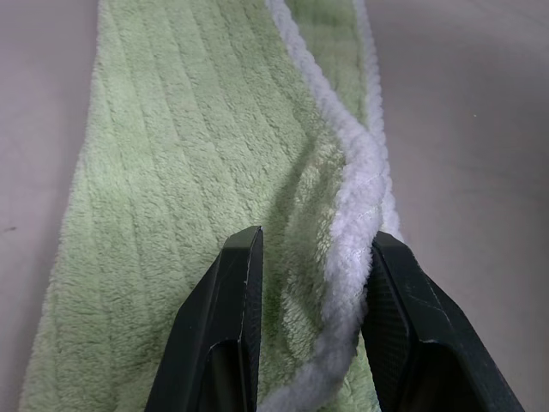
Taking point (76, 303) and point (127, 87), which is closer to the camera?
point (76, 303)

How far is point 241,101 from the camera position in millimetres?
132

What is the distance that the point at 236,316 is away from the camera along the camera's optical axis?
0.06 metres

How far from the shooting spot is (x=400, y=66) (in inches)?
6.08

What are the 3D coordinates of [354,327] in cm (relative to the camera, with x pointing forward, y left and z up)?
(7.4, -1.7, -2.6)

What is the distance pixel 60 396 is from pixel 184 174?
71mm

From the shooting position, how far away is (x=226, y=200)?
0.11m

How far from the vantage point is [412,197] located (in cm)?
11.3

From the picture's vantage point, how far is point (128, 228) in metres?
0.11

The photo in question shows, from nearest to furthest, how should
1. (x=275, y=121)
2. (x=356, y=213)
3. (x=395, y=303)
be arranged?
1. (x=395, y=303)
2. (x=356, y=213)
3. (x=275, y=121)

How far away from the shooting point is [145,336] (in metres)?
0.09

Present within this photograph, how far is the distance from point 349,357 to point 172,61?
0.14 meters

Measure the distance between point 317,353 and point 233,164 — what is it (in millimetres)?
69

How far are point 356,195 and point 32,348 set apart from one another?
0.10 m

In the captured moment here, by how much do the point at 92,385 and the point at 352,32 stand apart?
0.581ft

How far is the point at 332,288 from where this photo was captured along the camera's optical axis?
0.246 ft

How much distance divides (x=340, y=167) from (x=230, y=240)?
47mm

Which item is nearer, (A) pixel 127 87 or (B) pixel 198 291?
(B) pixel 198 291

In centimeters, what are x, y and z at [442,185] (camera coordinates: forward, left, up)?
(12.3, -6.1, 0.8)

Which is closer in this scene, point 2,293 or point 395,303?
point 395,303

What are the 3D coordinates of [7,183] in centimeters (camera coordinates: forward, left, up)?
(12.4, 9.9, 0.9)

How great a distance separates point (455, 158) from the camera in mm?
133

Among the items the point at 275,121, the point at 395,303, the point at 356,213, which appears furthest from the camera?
the point at 275,121
